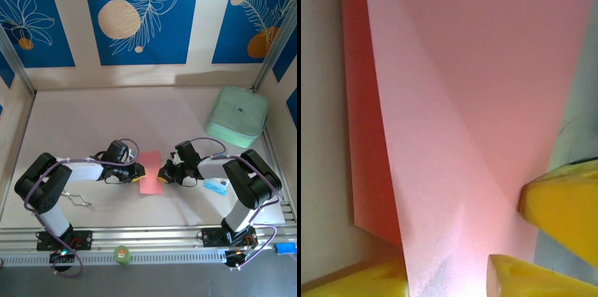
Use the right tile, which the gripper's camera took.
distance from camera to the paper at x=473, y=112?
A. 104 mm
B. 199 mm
A.
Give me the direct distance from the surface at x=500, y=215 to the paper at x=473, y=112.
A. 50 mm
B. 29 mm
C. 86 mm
A.
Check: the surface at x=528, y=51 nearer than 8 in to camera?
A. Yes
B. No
A.
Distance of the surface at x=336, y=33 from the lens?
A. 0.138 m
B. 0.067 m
B.
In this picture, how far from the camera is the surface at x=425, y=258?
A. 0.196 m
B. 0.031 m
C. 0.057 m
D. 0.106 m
D.
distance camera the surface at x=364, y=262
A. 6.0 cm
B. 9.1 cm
B.
